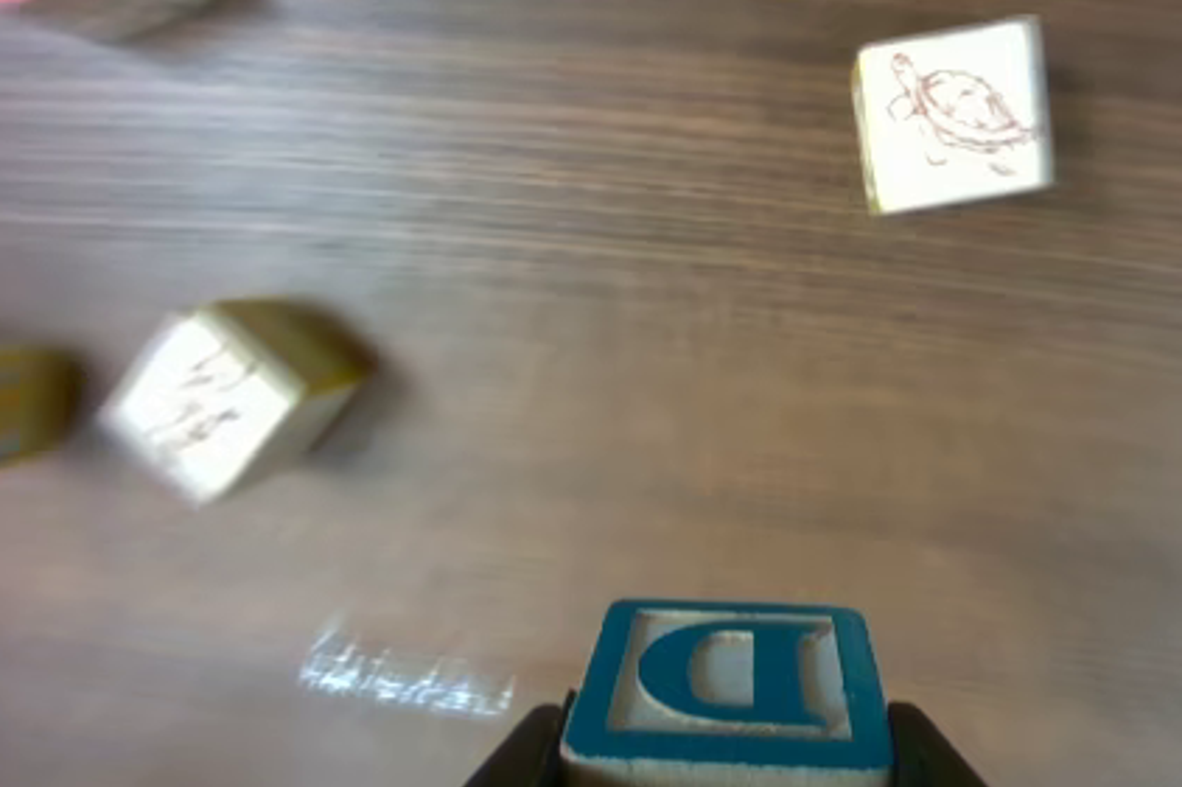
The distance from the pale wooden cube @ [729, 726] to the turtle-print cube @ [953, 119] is 13.2 centimetres.
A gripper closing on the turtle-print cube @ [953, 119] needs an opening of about 3.6 centimetres.
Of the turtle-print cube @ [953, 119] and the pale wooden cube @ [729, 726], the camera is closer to the pale wooden cube.
